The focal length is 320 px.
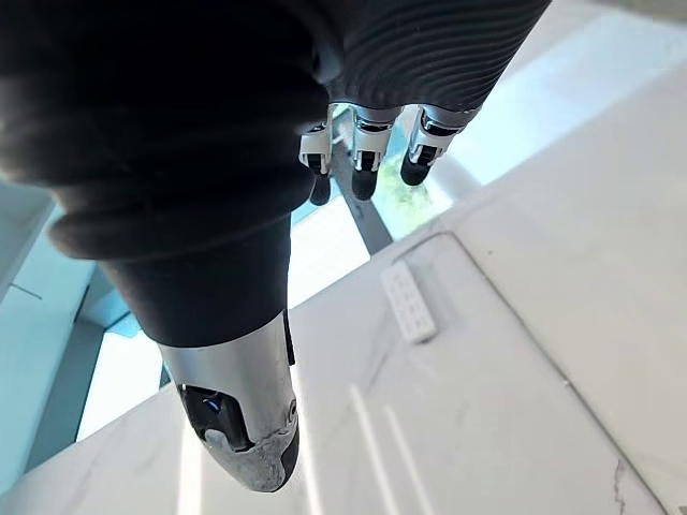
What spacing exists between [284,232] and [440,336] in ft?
2.228

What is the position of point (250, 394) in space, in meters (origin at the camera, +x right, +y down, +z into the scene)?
(-0.019, 0.028, 0.072)

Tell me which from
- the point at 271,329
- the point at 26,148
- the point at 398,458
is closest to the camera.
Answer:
the point at 26,148

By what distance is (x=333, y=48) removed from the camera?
6.3 centimetres

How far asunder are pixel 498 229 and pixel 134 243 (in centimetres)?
73.4

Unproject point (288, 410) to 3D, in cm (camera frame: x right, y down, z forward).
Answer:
(-1.2, 3.6, 8.4)

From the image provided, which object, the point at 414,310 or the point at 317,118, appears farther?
the point at 414,310

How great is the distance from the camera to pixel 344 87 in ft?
0.304

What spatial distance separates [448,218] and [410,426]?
464mm

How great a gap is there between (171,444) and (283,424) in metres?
1.002

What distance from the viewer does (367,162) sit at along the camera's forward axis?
17.8 cm

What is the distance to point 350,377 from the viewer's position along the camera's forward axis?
29.59 inches

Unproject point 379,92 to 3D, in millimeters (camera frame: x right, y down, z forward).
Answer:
(13, -54, 100)

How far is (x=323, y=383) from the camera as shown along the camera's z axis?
2.554 ft

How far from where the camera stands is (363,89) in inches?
3.79

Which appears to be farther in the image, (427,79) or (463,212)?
(463,212)

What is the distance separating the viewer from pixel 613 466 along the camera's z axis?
1.503 ft

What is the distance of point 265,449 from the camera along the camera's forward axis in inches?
3.13

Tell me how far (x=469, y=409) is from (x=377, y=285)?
33.9cm

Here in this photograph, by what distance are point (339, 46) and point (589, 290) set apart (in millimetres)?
634

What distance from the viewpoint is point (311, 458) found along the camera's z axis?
70.6 centimetres

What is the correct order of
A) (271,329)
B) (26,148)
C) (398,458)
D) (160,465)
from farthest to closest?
(160,465) > (398,458) > (271,329) > (26,148)

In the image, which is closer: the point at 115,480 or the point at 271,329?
the point at 271,329
